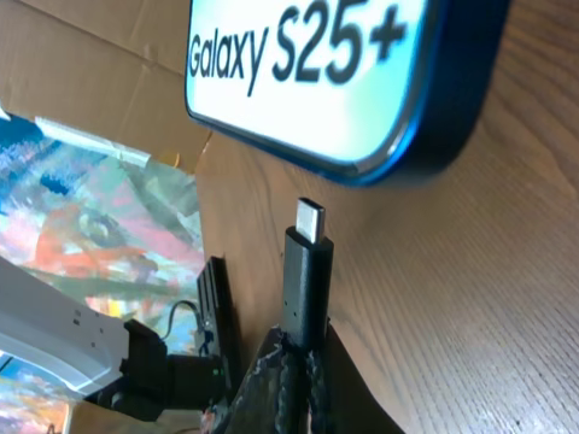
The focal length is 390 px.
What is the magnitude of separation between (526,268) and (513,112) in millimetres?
112

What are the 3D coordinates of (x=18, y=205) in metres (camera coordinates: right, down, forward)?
(-0.612, -0.026, 0.879)

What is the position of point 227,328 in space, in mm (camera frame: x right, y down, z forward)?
(-83, 150, 527)

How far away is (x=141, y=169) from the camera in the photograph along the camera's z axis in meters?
0.91

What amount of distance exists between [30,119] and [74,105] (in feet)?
0.29

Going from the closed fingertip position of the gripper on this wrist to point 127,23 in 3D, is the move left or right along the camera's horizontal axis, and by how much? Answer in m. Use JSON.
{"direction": "left", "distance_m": 0.299}

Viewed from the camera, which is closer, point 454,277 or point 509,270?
point 509,270

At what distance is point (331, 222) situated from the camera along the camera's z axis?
421 millimetres

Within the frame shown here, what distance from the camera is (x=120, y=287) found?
3.654ft

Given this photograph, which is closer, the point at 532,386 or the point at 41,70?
the point at 532,386

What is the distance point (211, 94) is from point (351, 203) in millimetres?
335

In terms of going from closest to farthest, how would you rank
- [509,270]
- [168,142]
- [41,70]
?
[509,270], [41,70], [168,142]

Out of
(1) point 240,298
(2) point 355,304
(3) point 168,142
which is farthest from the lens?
(3) point 168,142

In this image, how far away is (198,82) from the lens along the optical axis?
82mm

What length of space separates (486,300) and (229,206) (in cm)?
48.5

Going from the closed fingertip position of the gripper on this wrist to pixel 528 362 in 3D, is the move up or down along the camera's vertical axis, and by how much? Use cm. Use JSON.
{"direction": "down", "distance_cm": 5.0}

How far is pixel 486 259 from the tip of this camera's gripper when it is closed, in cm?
21.4

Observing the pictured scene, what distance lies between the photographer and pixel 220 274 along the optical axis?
0.60m

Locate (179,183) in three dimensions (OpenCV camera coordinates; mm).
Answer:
(-269, -81, 957)

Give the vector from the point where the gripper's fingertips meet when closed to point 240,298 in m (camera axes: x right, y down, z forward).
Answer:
(-0.068, 0.079, 0.452)

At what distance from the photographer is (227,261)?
2.043 ft

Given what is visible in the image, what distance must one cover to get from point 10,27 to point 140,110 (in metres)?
0.25

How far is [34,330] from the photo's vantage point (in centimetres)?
33.2

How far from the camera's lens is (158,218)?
100.4cm

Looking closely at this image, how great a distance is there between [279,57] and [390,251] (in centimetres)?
30.5

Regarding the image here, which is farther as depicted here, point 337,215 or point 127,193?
point 127,193

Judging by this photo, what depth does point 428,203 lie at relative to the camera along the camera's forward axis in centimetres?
31.7
